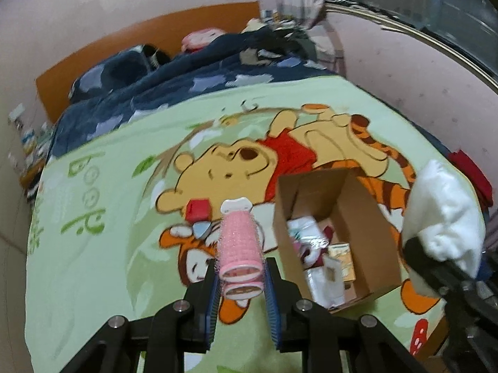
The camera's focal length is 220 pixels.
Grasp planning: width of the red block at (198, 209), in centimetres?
Maybe 6.1 centimetres.

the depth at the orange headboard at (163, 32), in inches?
The camera is 43.5 inches from the orange headboard at (163, 32).

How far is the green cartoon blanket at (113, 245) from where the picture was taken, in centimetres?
47.7 centimetres.

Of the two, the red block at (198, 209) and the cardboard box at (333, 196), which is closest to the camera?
The cardboard box is closest.

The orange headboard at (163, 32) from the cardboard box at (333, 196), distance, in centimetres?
My estimate is 163.5 centimetres.

